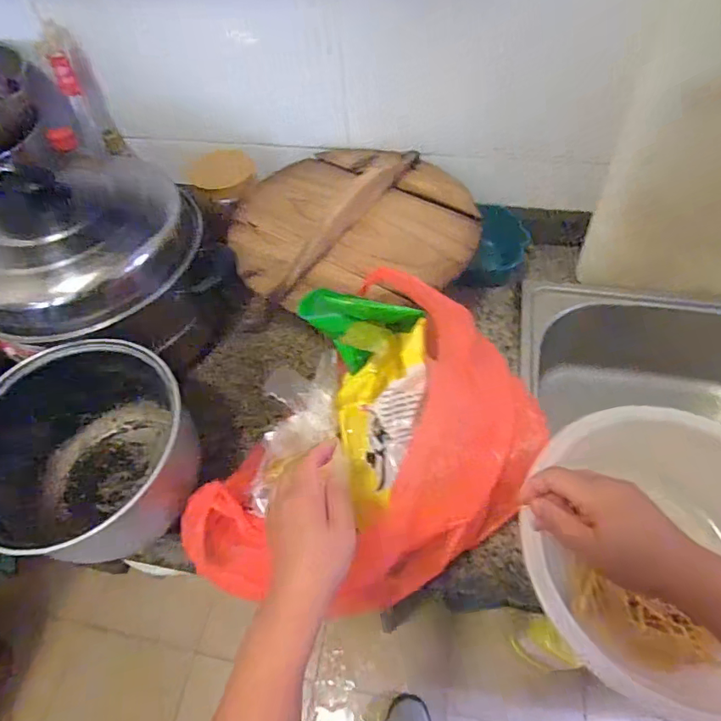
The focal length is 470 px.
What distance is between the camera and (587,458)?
24.83 inches

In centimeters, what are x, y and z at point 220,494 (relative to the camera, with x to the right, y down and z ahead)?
(-14.8, 14.1, 49.9)

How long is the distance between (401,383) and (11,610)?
126.5cm

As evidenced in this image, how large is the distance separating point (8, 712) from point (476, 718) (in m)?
1.07

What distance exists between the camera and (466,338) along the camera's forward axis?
49.0 cm

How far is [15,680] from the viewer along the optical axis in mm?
1119

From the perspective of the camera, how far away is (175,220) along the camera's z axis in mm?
608

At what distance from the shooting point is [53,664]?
117.1 cm

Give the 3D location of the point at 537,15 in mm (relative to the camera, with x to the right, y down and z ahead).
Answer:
(265, -517, 709)

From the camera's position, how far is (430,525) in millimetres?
443

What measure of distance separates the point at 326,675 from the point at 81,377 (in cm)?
90.1

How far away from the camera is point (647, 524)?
328mm

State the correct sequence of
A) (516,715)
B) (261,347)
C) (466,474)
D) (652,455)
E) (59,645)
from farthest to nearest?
(59,645) → (516,715) → (261,347) → (652,455) → (466,474)

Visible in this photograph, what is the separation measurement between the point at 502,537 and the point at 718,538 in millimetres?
225

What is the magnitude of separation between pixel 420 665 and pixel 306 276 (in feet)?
3.25

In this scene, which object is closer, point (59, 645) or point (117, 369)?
point (117, 369)

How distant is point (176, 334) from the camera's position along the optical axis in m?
0.65

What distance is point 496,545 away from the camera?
0.54 meters

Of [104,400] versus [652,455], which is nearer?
[652,455]

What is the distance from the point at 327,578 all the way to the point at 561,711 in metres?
1.03

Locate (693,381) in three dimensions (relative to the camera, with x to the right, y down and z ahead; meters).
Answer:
(0.585, 0.037, 0.832)

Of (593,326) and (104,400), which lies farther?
(593,326)

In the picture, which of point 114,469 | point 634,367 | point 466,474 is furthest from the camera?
point 634,367
